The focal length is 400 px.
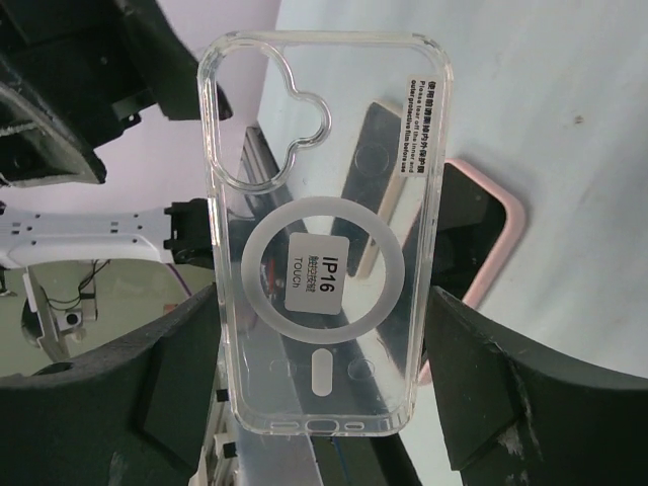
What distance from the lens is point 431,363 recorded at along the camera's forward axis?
13.2 centimetres

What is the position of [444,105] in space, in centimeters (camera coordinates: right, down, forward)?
(3.4, -4.1, 11.5)

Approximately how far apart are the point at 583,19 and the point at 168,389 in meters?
0.23

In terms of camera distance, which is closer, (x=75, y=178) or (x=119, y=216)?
(x=75, y=178)

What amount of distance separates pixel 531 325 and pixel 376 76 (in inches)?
6.19

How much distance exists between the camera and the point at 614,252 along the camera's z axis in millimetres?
169

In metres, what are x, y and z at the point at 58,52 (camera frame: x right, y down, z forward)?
(-0.131, -0.094, 0.190)

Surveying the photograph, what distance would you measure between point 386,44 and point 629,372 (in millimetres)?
162

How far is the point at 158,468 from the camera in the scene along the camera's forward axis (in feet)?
0.28

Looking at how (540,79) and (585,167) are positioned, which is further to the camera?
(540,79)

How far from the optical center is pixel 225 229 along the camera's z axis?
0.13 metres

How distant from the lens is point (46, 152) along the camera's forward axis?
176mm

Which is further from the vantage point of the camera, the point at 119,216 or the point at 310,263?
the point at 119,216

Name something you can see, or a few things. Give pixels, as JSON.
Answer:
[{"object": "clear phone case", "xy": [324, 203]}]

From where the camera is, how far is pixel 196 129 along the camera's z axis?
2.506ft

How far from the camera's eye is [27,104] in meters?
0.15

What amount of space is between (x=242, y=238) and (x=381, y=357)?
6.5 centimetres

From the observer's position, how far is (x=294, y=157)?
12.2 centimetres
